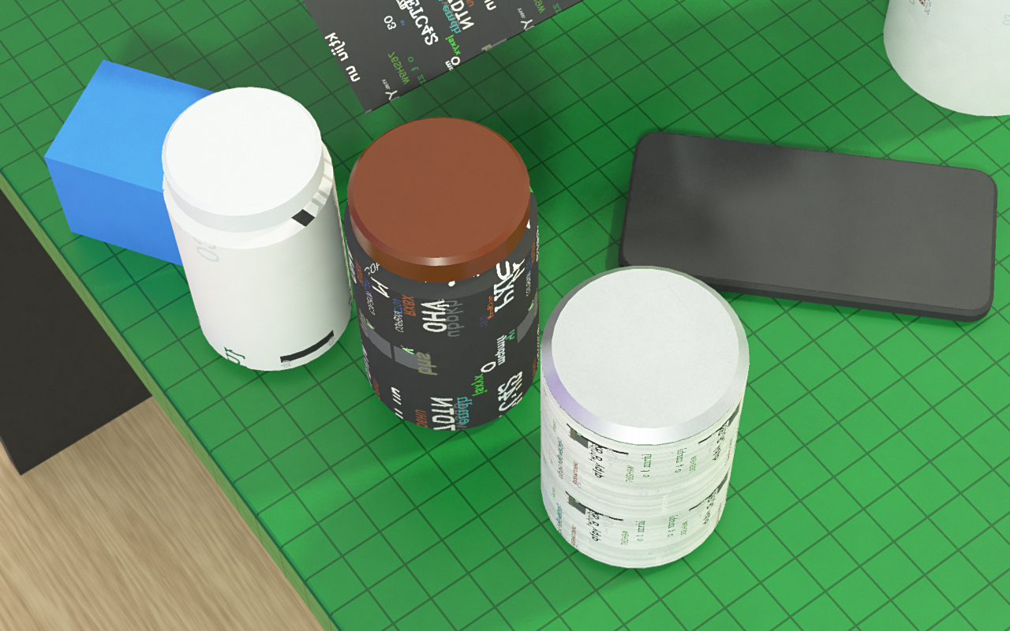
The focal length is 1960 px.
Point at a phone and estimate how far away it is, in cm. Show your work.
Location: (813, 225)
Opposite edges: (627, 202), (995, 248)
Span in the image = √((995 - 627)² + (248 - 202)²) = 371 px
Real span ≈ 15.8 cm
Depth = focal length · real span / span in the image = 1960 · 15.8 / 371 = 83.5 cm
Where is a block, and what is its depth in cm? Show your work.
Location: (120, 158)
Opposite edges: (104, 241), (153, 74)
Span in the image = √((153 - 104)² + (241 - 74)²) = 174 px
Real span ≈ 7.6 cm
Depth = focal length · real span / span in the image = 1960 · 7.6 / 174 = 85.6 cm
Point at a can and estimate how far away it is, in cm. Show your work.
Location: (640, 414)
Opposite edges: (540, 417), (739, 417)
Span in the image = 739 - 540 = 199 px
Real span ≈ 7.2 cm
Depth = focal length · real span / span in the image = 1960 · 7.2 / 199 = 70.9 cm
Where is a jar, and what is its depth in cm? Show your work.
Location: (445, 271)
Opposite edges: (351, 275), (538, 272)
Span in the image = √((538 - 351)² + (275 - 272)²) = 187 px
Real span ≈ 7.0 cm
Depth = focal length · real span / span in the image = 1960 · 7.0 / 187 = 73.4 cm
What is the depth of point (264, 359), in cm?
80.3
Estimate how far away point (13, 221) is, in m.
1.49
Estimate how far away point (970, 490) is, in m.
0.78
